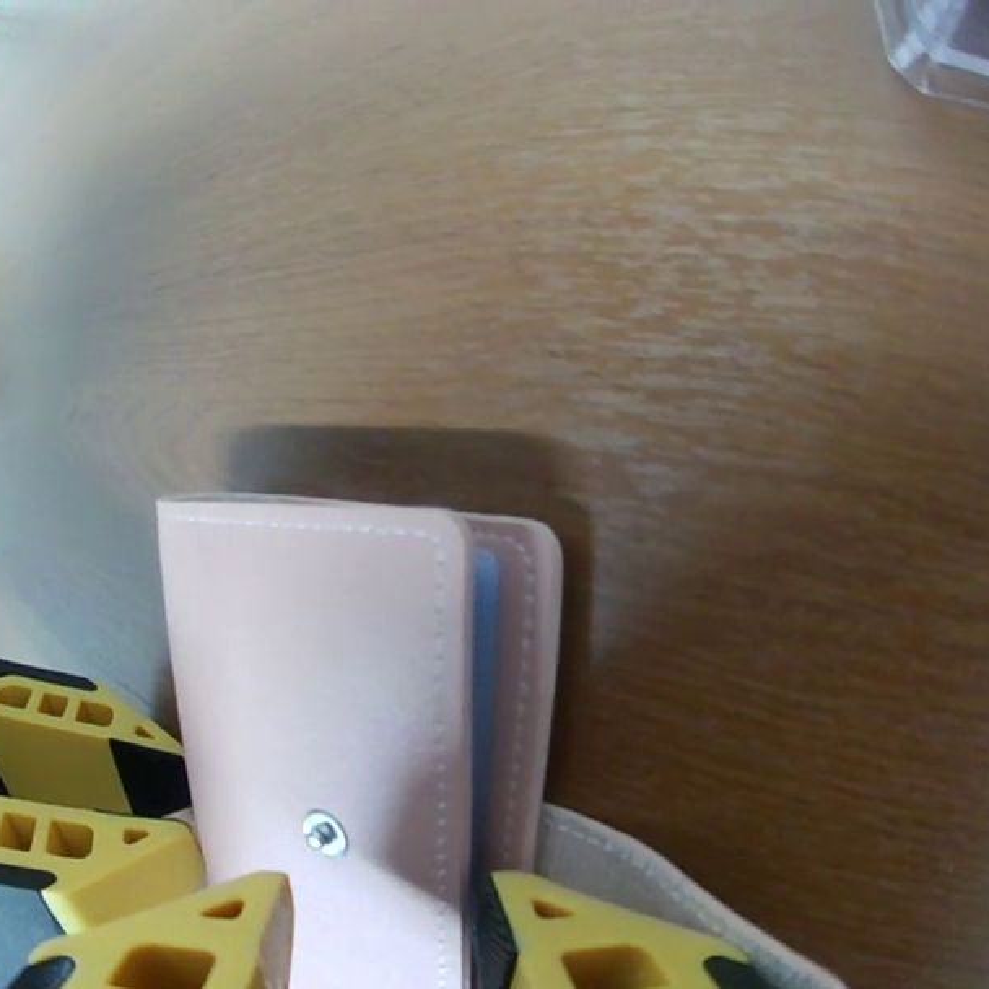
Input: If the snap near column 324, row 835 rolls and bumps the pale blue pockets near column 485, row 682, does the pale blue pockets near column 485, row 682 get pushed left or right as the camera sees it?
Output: right
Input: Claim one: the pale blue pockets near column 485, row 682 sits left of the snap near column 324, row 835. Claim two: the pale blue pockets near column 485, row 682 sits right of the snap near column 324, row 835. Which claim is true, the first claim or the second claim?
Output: the second claim
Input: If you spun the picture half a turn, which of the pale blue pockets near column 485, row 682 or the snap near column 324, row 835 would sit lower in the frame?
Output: the pale blue pockets
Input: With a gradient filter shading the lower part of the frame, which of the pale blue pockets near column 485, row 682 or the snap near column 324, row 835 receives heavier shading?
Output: the snap
